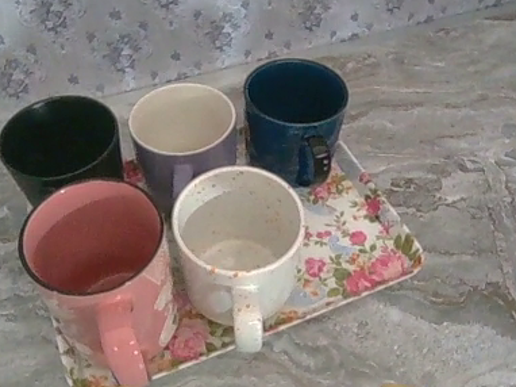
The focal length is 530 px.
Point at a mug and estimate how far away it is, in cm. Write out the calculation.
Position in the image: (237, 215)
Edge pixels: (220, 322), (248, 166)
Apparent size = √((248 − 220)² + (322 − 166)²) = 158 px
Physical size ≈ 11.4 cm
Distance from the camera = focal length × physical size / apparent size = 530 × 11.4 / 158 = 38.2 cm
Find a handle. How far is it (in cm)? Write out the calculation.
Position in the image: (246, 298)
Edge pixels: (245, 287), (250, 352)
Apparent size = √((250 − 245)² + (352 − 287)²) = 65 px
Physical size ≈ 4.0 cm
Distance from the camera = focal length × physical size / apparent size = 530 × 4.0 / 65 = 32.6 cm
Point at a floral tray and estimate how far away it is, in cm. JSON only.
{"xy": [359, 251], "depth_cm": 45.5}
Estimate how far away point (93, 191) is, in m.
0.344
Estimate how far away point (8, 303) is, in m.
0.423
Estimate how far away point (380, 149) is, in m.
0.536
